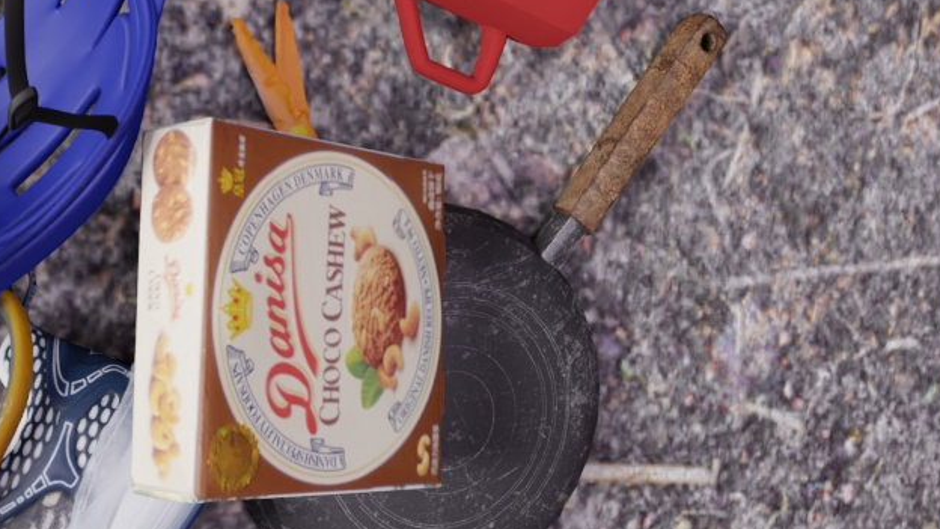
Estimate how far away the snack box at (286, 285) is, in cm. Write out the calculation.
Edges: (272, 130), (272, 499)
Real size ≈ 15.2 cm
Size in pixels = 499 − 130 = 369 px
Focal length ≈ 1380 px
Distance from the camera = focal length × real size ÷ size in pixels = 1380 × 15.2 ÷ 369 = 56.8 cm
